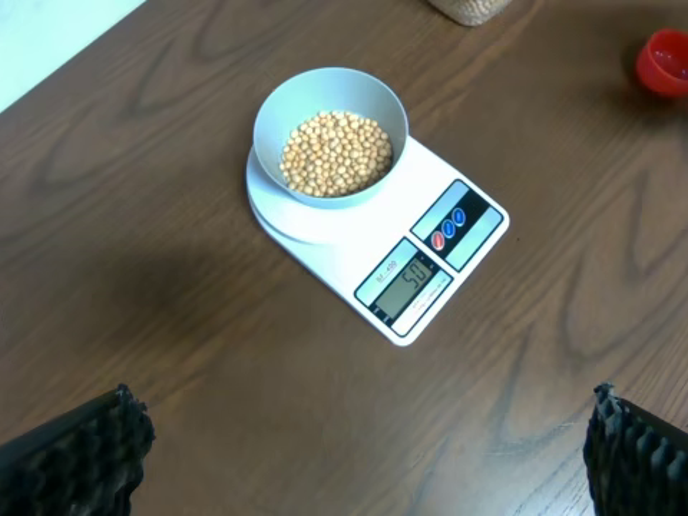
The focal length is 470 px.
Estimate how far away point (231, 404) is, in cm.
37.9
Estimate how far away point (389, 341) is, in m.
0.393
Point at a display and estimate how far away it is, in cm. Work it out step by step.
Location: (393, 300)
Endpoints: (384, 310), (424, 265)
Apparent span = √((424 - 384)² + (310 - 265)²) = 60 px
Actual span ≈ 5.1 cm
Depth = focal length · actual span / apparent span = 470 · 5.1 / 60 = 40.0 cm
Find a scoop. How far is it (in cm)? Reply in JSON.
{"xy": [677, 62], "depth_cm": 46.2}
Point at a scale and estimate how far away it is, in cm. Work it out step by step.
Location: (393, 250)
Endpoints: (311, 271), (420, 143)
Apparent span = √((420 - 311)² + (271 - 143)²) = 168 px
Actual span ≈ 15.4 cm
Depth = focal length · actual span / apparent span = 470 · 15.4 / 168 = 43.1 cm
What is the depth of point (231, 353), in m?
0.392
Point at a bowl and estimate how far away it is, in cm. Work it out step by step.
Location: (327, 88)
Endpoints: (254, 138), (407, 138)
Apparent span = 407 - 254 = 153 px
Actual span ≈ 12.2 cm
Depth = focal length · actual span / apparent span = 470 · 12.2 / 153 = 37.5 cm
